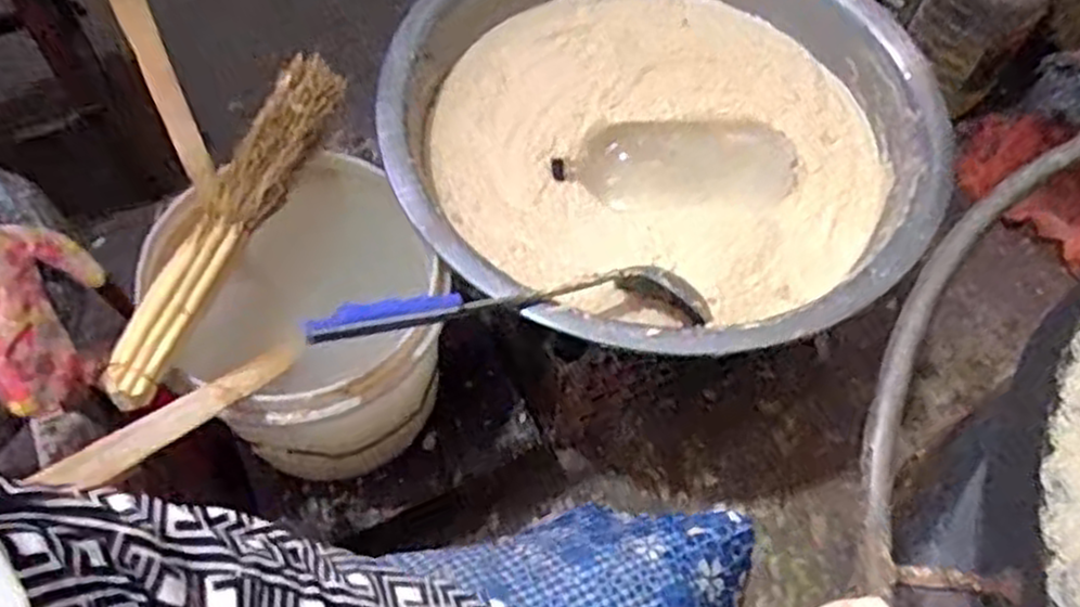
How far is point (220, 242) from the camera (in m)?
0.675
